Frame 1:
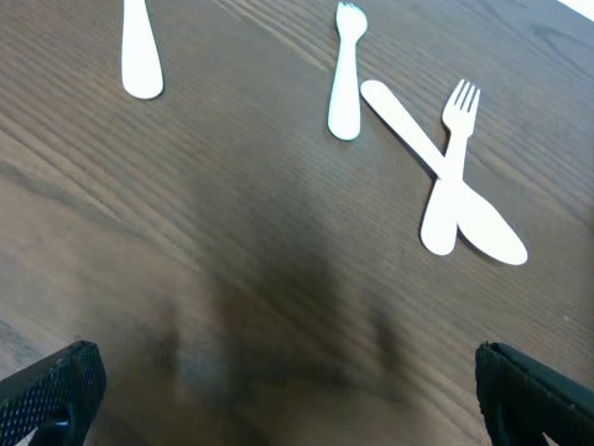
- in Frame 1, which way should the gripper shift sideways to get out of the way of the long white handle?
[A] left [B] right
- B
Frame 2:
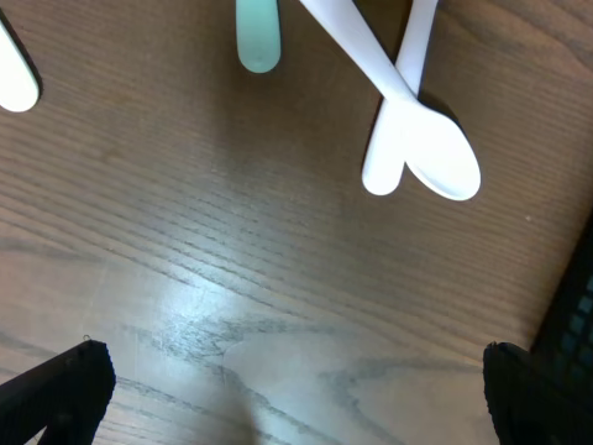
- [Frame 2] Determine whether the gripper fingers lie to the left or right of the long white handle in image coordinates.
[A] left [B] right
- B
